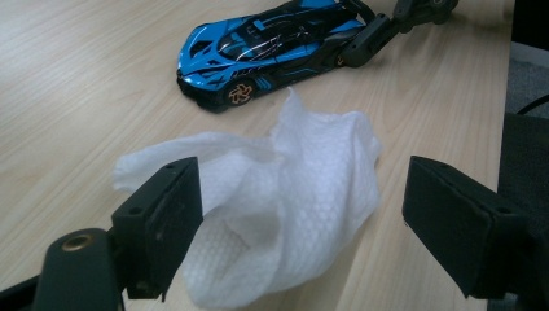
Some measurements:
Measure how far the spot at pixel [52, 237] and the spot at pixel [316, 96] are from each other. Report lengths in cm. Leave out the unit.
17.7

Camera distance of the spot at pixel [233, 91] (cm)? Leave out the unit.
18.5

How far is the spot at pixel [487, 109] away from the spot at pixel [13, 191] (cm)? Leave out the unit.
30.9

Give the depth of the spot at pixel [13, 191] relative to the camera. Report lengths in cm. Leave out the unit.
15.3

